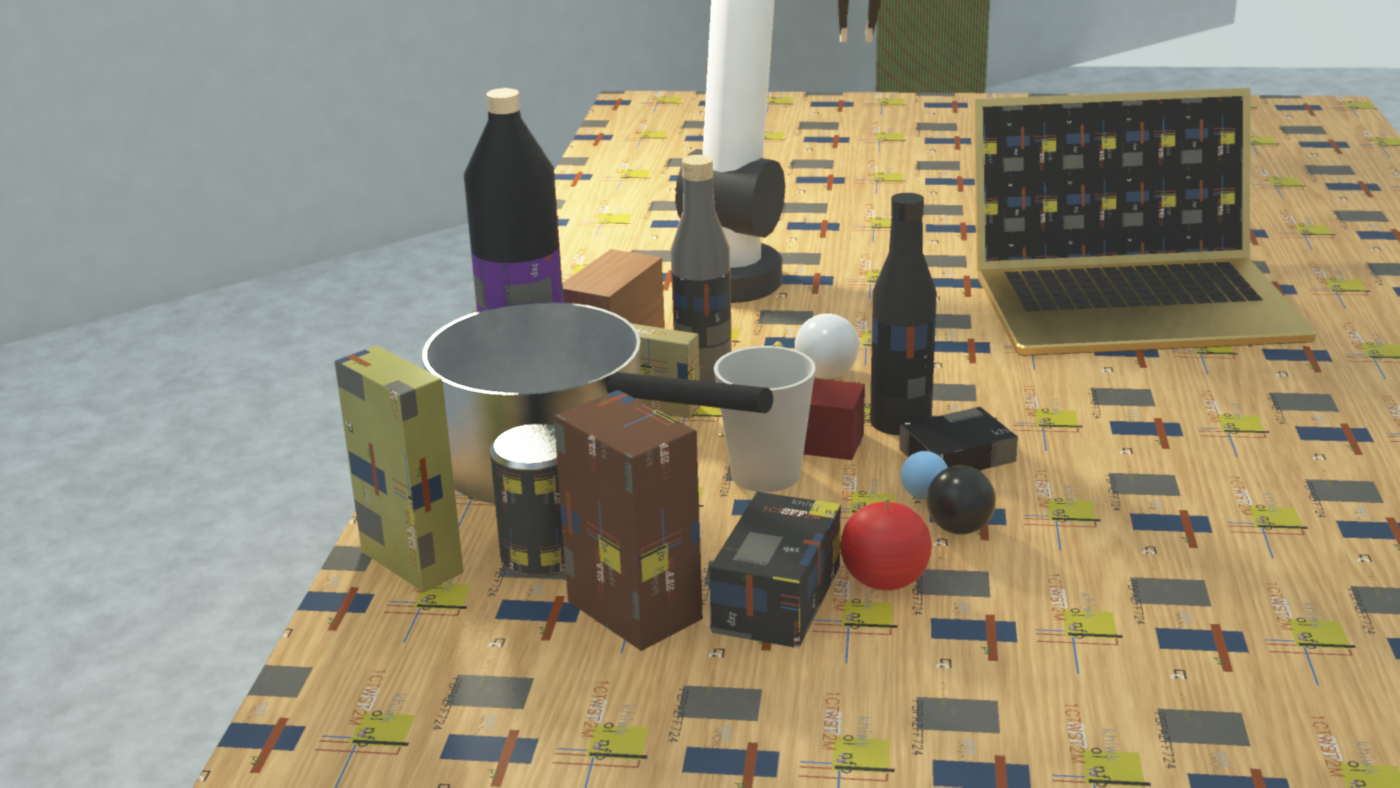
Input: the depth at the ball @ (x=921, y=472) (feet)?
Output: about 4.8 feet
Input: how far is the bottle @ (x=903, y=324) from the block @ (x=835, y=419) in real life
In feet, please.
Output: about 0.4 feet
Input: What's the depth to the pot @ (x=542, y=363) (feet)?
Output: about 5.4 feet
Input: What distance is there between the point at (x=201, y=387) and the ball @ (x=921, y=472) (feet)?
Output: about 8.6 feet
